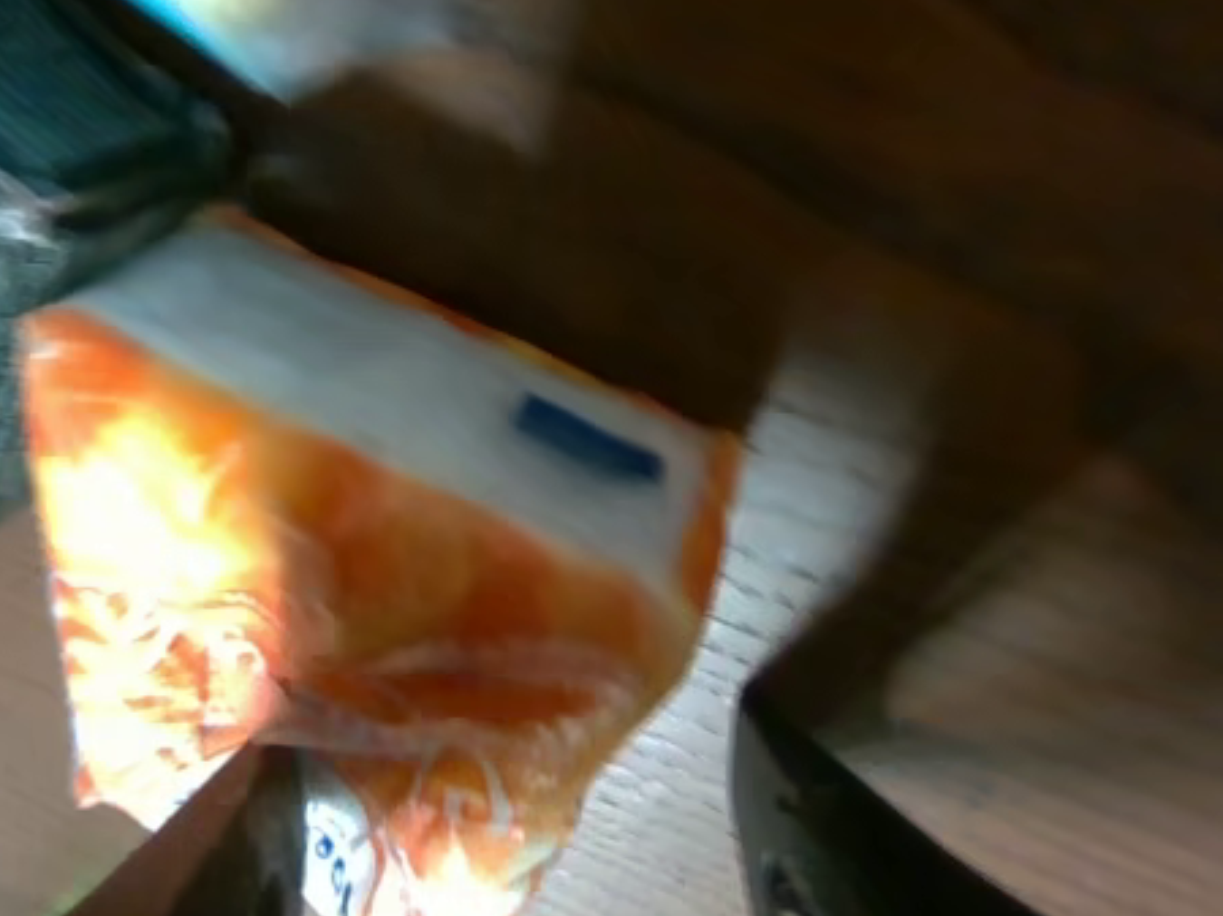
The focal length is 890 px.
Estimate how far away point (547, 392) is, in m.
0.068
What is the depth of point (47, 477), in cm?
6.8
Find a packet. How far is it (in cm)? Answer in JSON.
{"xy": [384, 531], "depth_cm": 6.2}
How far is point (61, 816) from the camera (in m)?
0.175
